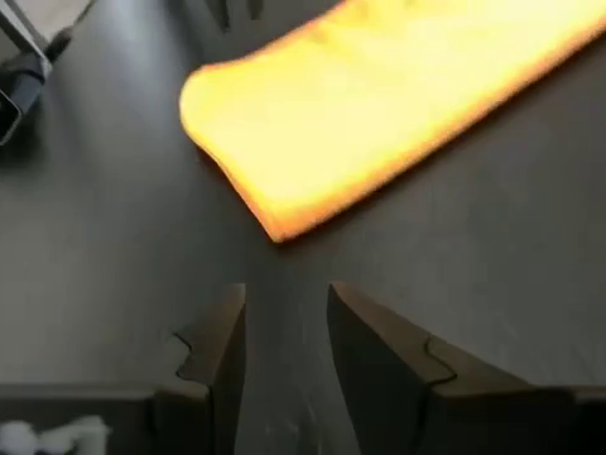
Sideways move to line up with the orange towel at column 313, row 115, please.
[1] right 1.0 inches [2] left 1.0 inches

1

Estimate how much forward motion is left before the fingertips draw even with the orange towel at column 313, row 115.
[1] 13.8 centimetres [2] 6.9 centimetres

1

